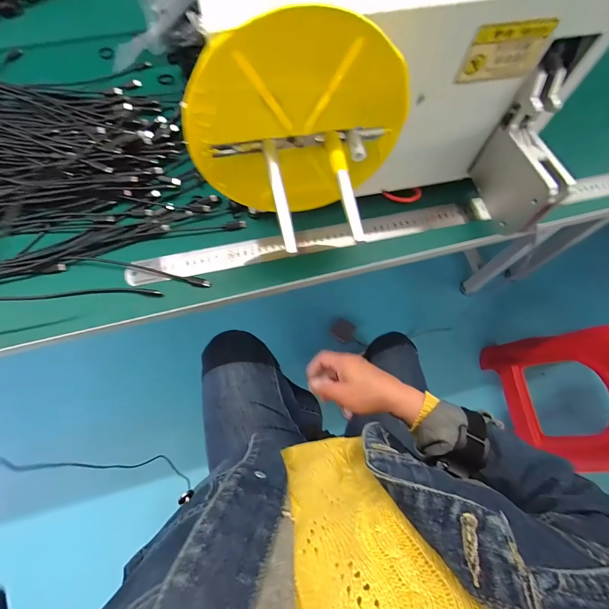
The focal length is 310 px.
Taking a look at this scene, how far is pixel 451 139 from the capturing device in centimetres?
44.8

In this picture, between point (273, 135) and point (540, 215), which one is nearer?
point (273, 135)

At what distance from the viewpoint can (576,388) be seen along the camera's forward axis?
90.3 cm

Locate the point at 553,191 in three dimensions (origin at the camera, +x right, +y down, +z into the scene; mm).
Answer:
(268, -121, 330)

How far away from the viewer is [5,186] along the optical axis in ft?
1.42

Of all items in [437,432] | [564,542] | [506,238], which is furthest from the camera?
[506,238]

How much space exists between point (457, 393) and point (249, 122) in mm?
1370

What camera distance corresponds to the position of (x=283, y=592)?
142mm

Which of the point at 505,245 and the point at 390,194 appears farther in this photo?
the point at 505,245

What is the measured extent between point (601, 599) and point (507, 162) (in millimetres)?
406

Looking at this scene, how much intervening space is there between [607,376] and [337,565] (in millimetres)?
861

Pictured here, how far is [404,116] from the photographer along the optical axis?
0.28 m

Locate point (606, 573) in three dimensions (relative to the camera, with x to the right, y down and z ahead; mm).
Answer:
(139, 124, 142)

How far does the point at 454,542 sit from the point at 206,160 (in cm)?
33.2

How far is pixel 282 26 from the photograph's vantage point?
21.0cm

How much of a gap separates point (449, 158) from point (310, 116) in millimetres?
302

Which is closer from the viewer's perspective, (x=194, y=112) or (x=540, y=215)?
(x=194, y=112)

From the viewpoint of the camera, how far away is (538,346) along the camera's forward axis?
873mm

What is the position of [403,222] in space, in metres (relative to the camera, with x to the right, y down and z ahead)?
(0.146, -0.121, 0.453)

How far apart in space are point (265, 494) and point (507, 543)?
0.421ft

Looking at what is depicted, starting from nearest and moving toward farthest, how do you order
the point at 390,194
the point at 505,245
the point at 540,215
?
the point at 540,215
the point at 390,194
the point at 505,245

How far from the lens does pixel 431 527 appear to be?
162 mm

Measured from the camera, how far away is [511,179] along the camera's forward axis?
375 millimetres
